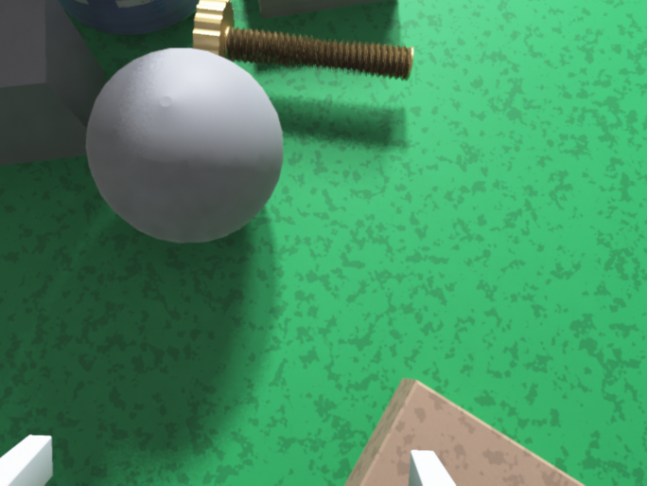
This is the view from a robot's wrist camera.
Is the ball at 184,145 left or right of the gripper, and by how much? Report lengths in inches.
0.5 in left.
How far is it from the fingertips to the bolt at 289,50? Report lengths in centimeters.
13.0 cm.
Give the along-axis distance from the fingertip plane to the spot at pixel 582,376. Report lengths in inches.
1.9 in.
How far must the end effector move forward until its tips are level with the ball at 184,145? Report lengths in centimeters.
1.7 cm.
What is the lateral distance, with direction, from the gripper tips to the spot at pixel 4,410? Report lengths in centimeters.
7.7 cm left.
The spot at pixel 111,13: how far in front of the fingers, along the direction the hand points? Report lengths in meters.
0.077 m.
